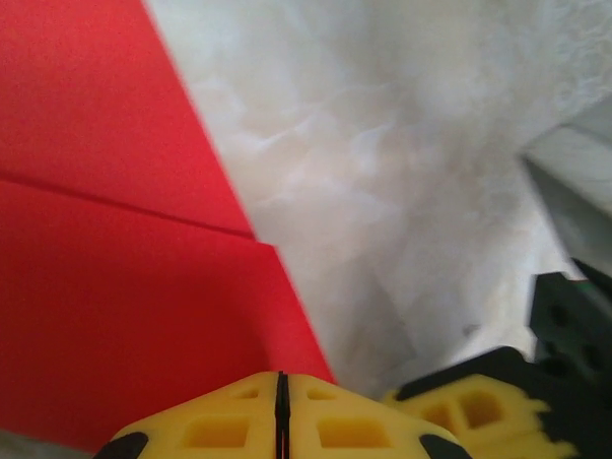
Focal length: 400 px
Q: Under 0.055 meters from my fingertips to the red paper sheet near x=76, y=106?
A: no
